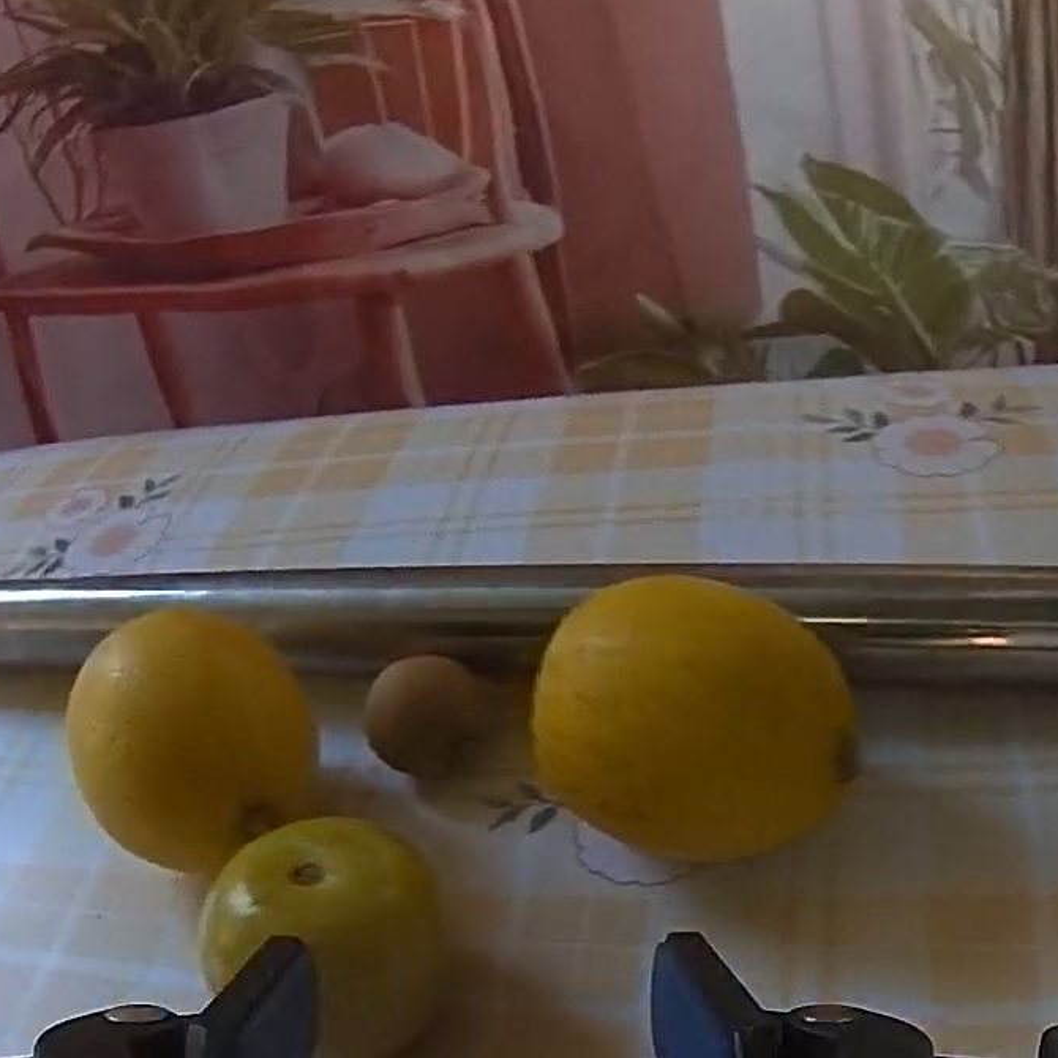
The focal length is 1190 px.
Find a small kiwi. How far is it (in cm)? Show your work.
Pixel: (428, 709)
Edge pixels: (392, 768), (461, 665)
Span in the image = √((461 - 392)² + (768 - 665)²) = 124 px
Physical span ≈ 2.8 cm
Depth = focal length × physical span / span in the image = 1190 × 2.8 / 124 = 26.9 cm
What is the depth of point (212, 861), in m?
0.244
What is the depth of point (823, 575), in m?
0.255
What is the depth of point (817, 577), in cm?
25.5
